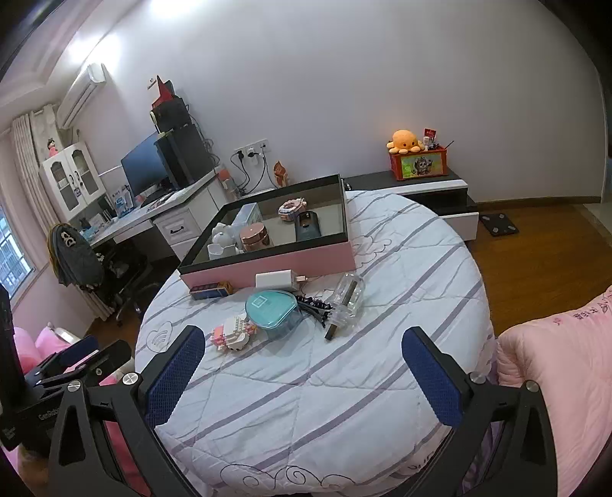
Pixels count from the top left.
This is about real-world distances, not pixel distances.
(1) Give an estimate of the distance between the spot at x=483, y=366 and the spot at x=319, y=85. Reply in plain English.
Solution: 58.6 inches
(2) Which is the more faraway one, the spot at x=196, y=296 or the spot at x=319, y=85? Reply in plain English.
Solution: The spot at x=319, y=85 sits farther back.
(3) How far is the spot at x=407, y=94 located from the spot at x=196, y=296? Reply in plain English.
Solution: It comes to 59.0 inches.
